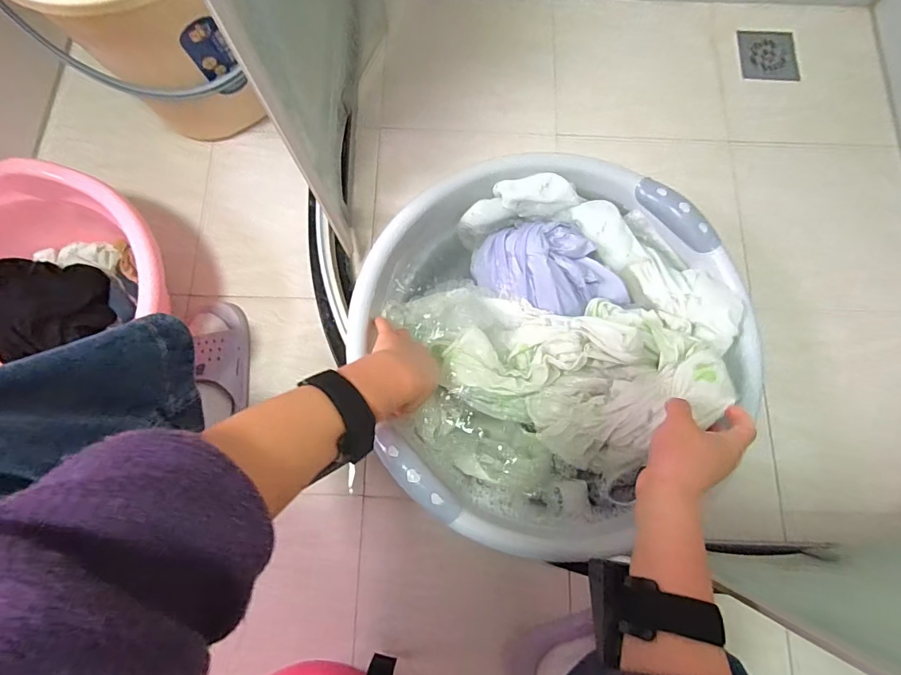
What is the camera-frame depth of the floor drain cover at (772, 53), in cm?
80.3
